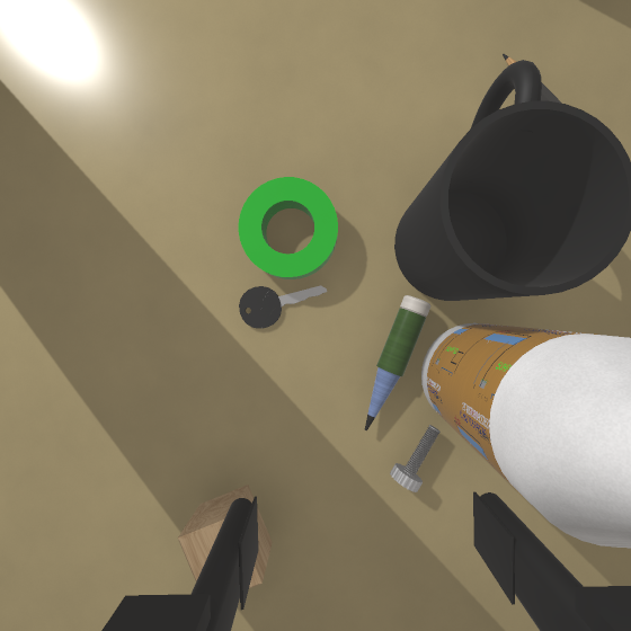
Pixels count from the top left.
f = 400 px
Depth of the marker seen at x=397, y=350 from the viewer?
Depth: 24 centimeters.

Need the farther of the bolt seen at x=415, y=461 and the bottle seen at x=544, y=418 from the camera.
Farther: the bolt

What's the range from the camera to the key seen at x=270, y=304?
Its depth is about 26 centimeters.

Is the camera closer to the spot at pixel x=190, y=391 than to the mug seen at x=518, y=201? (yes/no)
No

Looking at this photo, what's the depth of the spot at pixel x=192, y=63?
It's roughly 26 centimeters from the lens.

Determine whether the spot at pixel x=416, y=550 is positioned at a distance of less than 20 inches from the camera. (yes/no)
Yes

